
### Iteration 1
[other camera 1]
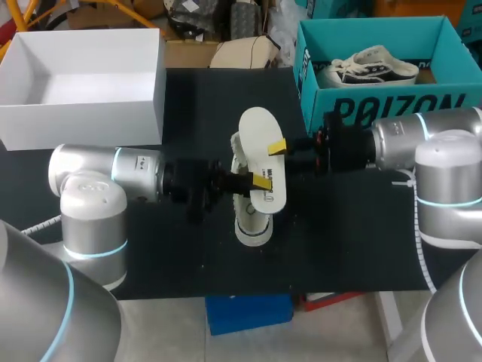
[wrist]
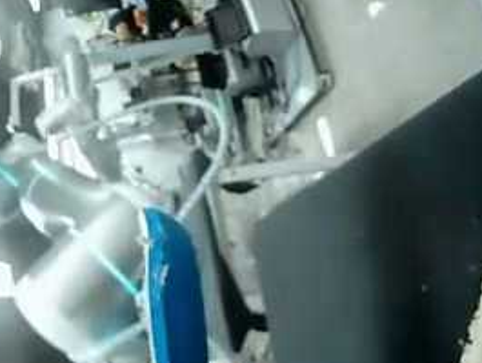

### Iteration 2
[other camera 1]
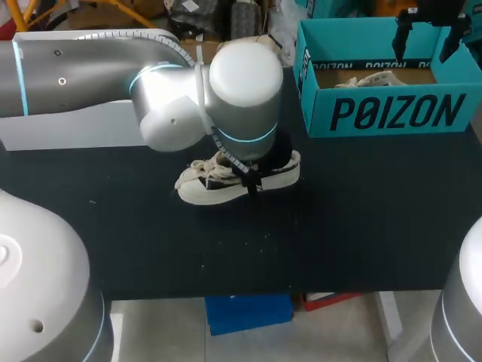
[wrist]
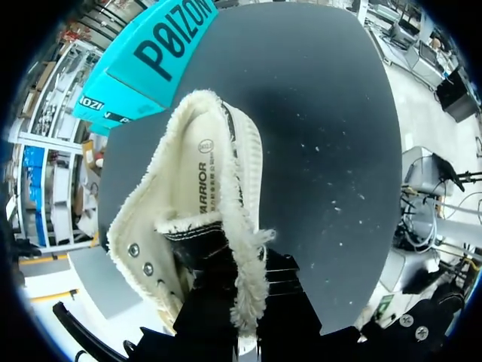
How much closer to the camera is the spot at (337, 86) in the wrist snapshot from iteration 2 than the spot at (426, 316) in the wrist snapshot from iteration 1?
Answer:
0.06 metres.
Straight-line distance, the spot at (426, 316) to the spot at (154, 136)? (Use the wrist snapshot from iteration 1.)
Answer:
3.94 metres.
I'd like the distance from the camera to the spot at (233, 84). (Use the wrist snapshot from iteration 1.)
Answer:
2.25 metres.
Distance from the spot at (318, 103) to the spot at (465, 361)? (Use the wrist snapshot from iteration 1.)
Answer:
1.86 metres.
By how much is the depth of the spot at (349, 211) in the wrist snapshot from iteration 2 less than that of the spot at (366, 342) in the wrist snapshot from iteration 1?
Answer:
0.15 metres.
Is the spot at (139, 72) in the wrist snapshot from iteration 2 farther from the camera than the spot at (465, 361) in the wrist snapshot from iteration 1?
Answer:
Yes.
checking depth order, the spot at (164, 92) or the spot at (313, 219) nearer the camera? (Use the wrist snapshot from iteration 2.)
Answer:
The spot at (313, 219).
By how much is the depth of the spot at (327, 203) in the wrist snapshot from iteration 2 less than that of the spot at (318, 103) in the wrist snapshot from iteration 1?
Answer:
1.73 metres.
